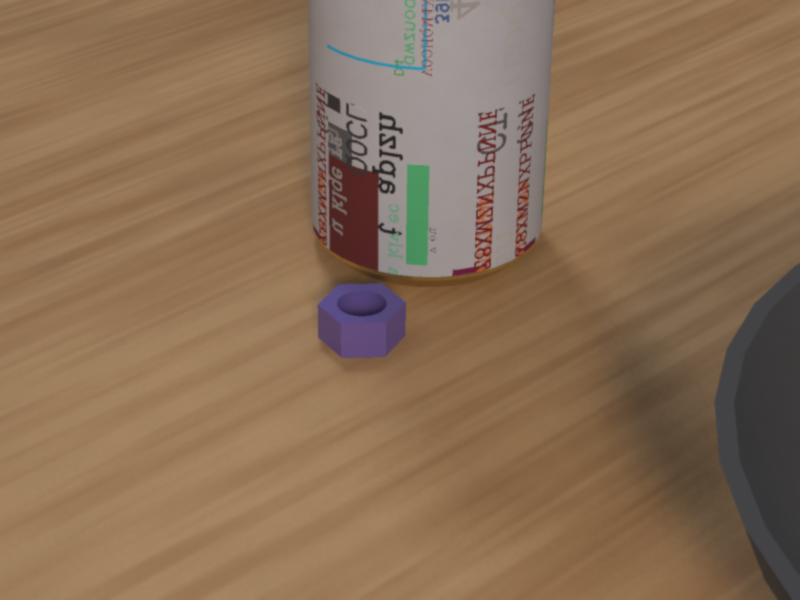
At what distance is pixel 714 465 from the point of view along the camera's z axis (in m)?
0.34

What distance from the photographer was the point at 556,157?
17.75 inches

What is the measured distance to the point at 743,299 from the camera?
0.39 metres

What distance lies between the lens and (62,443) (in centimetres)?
34.3

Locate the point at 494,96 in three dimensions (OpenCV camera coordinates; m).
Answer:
(0.020, -0.042, 0.370)

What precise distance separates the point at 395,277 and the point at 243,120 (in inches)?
3.82

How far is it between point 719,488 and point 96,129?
0.21m

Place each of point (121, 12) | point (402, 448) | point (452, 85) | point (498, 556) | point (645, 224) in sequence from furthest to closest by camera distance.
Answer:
point (121, 12)
point (645, 224)
point (452, 85)
point (402, 448)
point (498, 556)

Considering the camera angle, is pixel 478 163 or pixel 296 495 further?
pixel 478 163

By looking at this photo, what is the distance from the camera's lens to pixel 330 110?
14.97 inches

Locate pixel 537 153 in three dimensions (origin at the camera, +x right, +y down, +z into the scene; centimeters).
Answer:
(3.0, -3.2, 39.0)

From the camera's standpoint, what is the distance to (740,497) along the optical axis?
0.25 meters

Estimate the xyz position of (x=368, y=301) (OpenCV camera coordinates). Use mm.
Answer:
(-7, 0, 378)

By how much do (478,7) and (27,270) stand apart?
4.72 inches

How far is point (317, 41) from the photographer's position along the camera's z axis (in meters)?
0.38

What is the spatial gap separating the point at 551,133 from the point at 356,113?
10.1 centimetres

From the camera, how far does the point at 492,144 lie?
376 millimetres

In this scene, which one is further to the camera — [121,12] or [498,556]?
[121,12]

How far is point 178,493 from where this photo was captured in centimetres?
33.0

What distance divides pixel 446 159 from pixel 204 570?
0.11 m

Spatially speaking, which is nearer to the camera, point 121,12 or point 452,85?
point 452,85

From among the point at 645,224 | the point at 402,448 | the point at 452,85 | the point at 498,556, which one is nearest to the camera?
the point at 498,556

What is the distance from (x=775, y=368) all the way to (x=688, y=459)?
0.05 m
